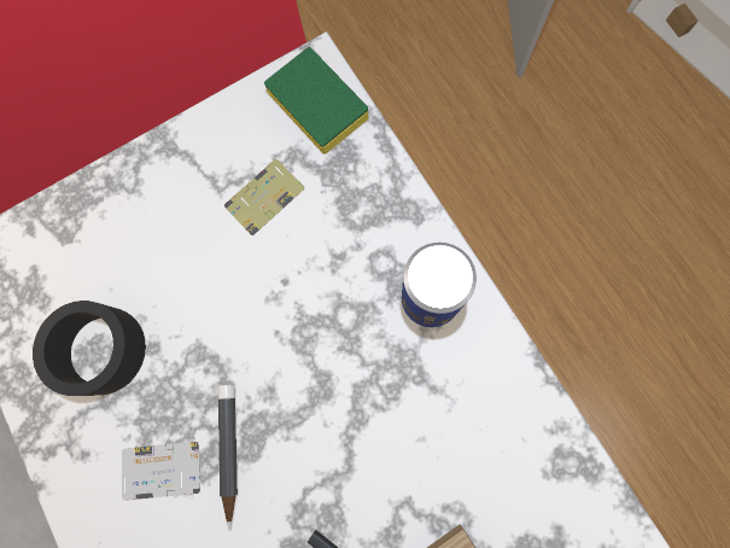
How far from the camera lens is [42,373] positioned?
544 mm

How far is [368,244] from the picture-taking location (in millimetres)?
605

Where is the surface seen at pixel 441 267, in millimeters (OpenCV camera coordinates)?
(69, -6, 470)

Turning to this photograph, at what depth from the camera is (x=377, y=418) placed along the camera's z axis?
1.846 ft

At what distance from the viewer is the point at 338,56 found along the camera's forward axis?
0.66m

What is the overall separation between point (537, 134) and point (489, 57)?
0.28 meters

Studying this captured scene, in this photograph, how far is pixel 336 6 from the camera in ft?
5.34

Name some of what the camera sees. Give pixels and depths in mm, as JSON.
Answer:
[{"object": "can", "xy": [437, 284], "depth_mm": 467}, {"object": "card", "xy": [263, 197], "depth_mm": 623}]

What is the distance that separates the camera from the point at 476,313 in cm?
58.1

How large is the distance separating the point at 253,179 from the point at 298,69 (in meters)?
0.14

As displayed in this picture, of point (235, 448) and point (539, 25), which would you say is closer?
point (235, 448)

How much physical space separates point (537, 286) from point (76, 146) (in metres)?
1.12

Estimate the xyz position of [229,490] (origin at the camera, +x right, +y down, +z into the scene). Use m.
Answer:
(-0.141, 0.226, 0.538)

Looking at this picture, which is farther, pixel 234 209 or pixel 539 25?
pixel 539 25

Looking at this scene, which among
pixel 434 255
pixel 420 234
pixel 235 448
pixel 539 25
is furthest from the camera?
pixel 539 25

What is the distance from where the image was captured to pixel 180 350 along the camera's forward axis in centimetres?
59.0

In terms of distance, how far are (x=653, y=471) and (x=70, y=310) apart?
53.22 inches

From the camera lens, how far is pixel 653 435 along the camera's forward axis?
1.31 metres
